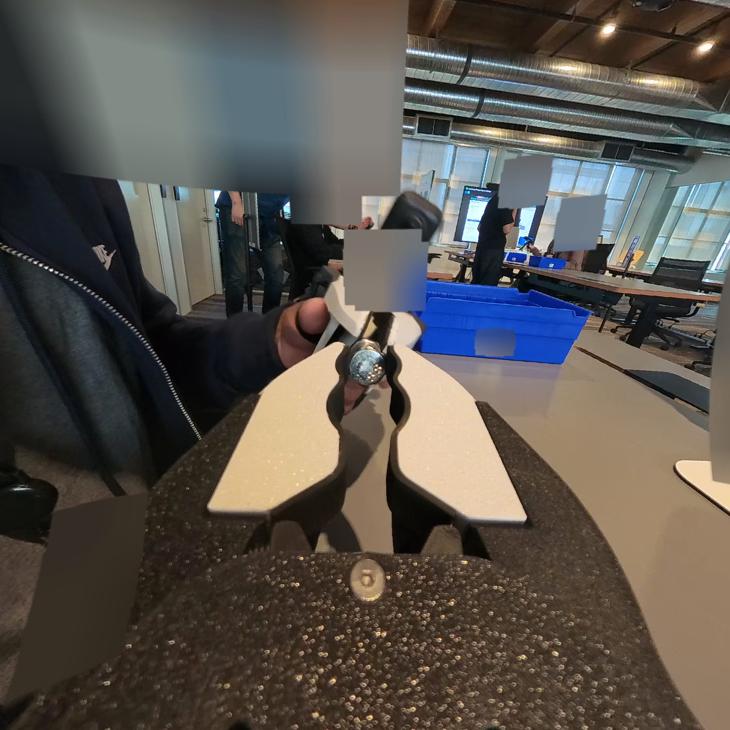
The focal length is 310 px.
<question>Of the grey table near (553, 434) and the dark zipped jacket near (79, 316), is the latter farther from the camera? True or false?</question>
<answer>false</answer>
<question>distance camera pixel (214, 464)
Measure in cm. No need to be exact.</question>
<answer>7 centimeters</answer>
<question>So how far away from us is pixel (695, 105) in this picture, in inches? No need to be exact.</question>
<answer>160 inches</answer>
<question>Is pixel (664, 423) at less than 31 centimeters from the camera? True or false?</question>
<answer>false</answer>
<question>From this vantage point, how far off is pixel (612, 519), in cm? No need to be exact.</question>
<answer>25 centimeters</answer>
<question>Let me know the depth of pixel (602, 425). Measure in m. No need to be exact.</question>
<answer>0.38 meters</answer>
